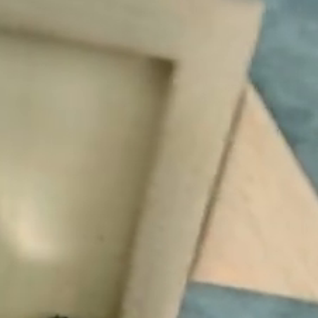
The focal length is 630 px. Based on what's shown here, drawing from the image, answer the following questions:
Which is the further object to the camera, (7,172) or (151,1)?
(7,172)

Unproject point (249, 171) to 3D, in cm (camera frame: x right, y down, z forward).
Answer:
(1.4, 0.2, 10.3)

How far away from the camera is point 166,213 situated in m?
0.092

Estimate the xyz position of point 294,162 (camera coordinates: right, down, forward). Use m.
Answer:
(0.022, 0.001, 0.103)

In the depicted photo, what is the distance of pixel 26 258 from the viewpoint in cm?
11.1

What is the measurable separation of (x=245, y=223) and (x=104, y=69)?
3.4 centimetres

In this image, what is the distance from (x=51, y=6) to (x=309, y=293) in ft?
0.214

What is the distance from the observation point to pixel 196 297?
0.116 meters

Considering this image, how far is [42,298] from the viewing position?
0.115m

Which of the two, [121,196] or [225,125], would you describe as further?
[121,196]

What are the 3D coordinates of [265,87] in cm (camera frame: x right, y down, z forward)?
(1.6, -1.1, 10.1)

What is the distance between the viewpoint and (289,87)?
10.1 cm

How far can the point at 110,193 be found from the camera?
10.6 cm

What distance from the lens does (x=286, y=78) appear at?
10.1 centimetres

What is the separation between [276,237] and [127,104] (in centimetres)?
3.3

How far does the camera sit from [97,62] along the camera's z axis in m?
0.098

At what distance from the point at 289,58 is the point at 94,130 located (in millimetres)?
32

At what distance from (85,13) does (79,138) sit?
1.03 inches

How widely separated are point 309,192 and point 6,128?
50mm

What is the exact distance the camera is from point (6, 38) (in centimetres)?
9.7
